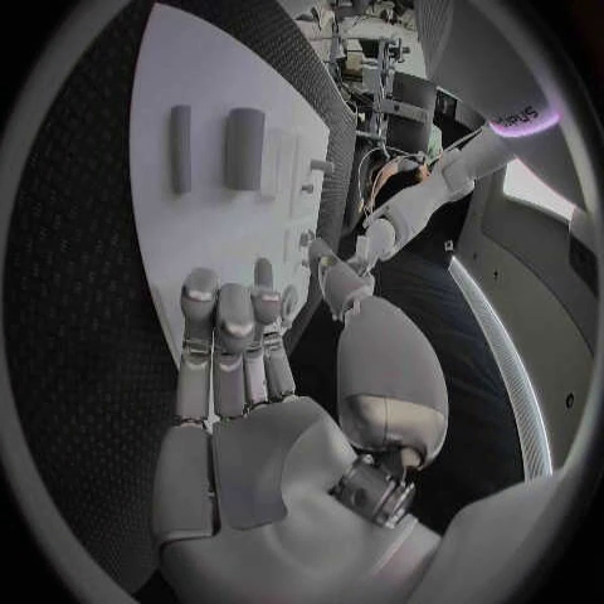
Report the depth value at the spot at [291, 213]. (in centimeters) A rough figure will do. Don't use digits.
Twenty-eight centimetres
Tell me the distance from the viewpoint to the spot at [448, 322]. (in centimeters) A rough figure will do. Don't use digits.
One hundred twenty-four centimetres
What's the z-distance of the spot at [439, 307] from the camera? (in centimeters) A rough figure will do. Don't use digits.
One hundred forty-two centimetres
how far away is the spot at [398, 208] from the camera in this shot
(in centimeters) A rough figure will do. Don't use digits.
Thirty-eight centimetres
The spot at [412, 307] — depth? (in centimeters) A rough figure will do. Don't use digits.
One hundred forty centimetres
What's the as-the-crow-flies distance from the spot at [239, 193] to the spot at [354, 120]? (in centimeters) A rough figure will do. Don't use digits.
Fifty-nine centimetres
